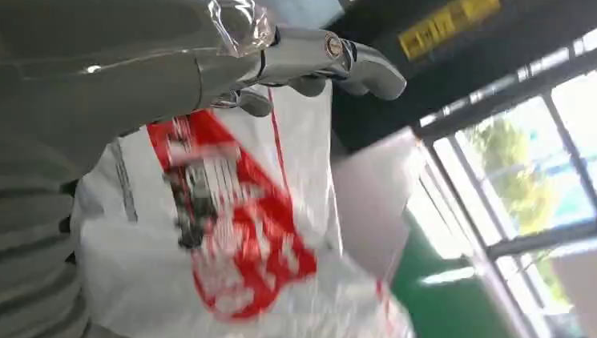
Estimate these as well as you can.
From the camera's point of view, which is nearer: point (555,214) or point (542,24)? Point (542,24)
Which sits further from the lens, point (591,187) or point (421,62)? Point (591,187)
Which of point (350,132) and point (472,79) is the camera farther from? Point (350,132)
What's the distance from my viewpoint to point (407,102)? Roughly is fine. 0.36 m
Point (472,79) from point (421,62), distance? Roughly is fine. 0.05 m
